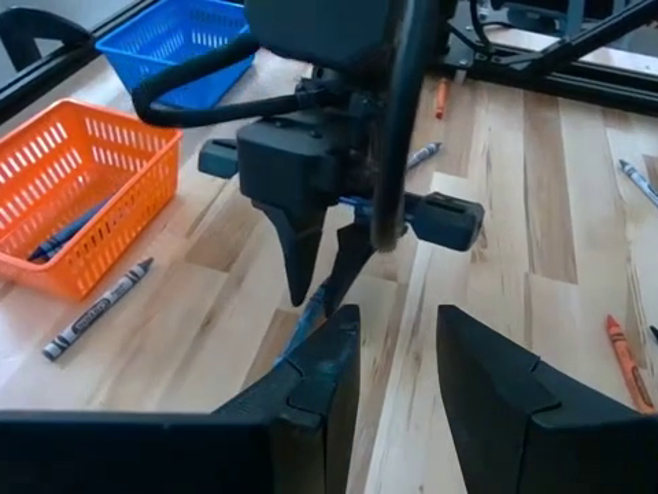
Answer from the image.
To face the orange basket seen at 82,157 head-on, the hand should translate 253 millimeters left and 1 millimeter up.
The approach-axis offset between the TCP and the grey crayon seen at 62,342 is 145 millimeters.
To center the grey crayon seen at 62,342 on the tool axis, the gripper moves 201 millimeters left and 94 millimeters down.
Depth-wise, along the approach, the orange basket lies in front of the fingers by 289 millimeters.
